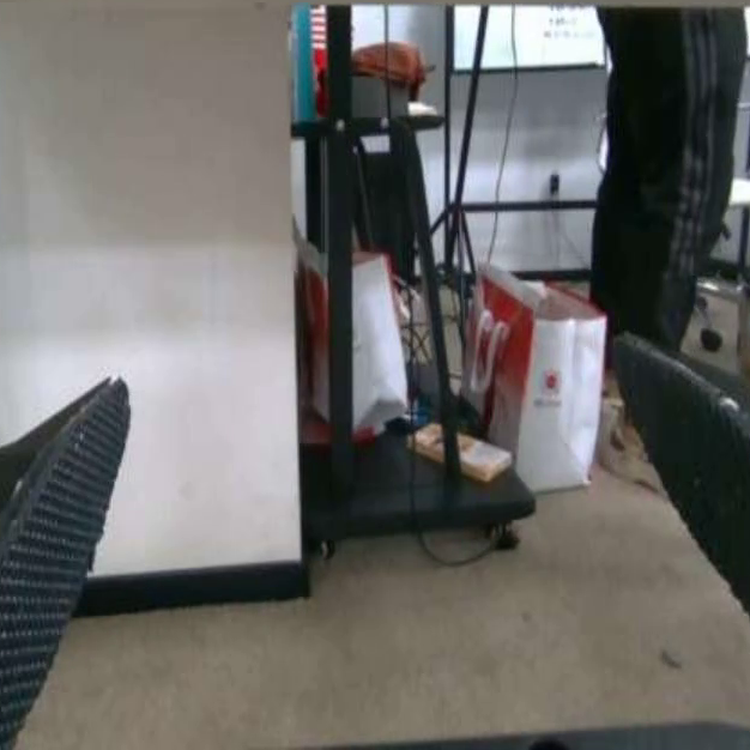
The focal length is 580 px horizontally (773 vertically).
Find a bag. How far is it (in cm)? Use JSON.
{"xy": [534, 338], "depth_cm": 111.9}
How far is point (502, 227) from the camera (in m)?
2.94
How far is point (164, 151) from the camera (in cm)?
78.7
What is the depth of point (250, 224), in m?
0.82
